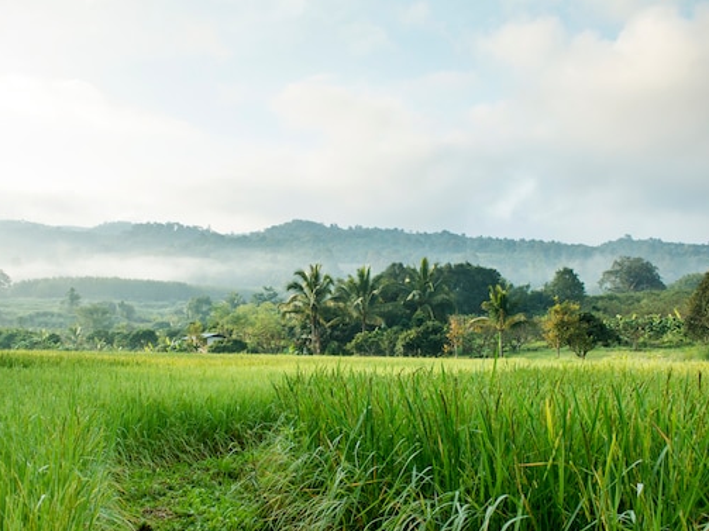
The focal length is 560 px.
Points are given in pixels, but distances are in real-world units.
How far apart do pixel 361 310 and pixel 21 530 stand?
47.1 m

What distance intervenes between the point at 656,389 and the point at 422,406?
7.13 feet

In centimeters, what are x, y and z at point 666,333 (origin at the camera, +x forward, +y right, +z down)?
(4769, 2645, 578)

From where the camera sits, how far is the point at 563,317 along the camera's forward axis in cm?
3346

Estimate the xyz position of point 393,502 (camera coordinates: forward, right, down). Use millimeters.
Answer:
(2846, 200, 1201)

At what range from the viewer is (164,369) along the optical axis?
44.2 ft

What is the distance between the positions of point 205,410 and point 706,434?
17.4 ft

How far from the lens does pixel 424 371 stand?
5487 mm

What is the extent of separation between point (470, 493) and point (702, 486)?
1.04 m

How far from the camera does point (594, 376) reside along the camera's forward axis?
7.54m

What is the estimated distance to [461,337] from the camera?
43.7 metres

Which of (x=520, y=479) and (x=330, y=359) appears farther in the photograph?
(x=330, y=359)

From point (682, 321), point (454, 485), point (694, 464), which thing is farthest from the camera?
point (682, 321)

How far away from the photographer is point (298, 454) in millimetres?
4354

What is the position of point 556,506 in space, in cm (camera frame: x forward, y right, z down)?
(247, 89, 106)

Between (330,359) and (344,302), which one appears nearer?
(330,359)

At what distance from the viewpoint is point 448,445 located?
117 inches

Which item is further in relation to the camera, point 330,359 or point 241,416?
point 330,359

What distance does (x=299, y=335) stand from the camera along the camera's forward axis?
171 ft

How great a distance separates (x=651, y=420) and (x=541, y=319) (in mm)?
47949

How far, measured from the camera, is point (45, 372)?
38.9 feet

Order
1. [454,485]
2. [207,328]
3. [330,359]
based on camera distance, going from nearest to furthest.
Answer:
[454,485] → [330,359] → [207,328]

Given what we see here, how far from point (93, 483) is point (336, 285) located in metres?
49.0
